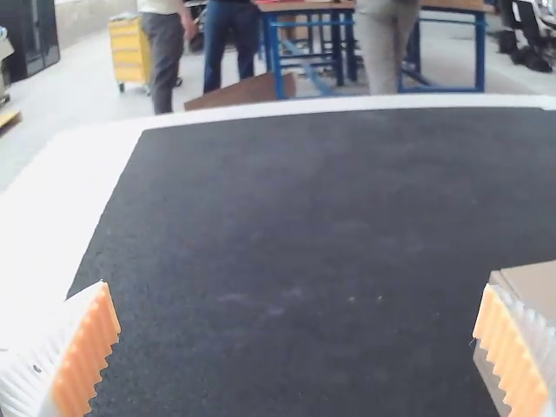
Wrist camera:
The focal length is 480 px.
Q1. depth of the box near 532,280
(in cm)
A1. 29.3 cm from the camera.

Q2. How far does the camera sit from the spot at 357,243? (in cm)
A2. About 51.3 cm.

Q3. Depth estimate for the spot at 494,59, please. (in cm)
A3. Looks like 569.6 cm.

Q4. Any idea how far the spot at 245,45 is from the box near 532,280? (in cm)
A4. Straight line: 313.8 cm.

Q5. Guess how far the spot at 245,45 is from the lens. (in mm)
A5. Around 3128 mm.

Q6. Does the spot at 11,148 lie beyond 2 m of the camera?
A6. yep

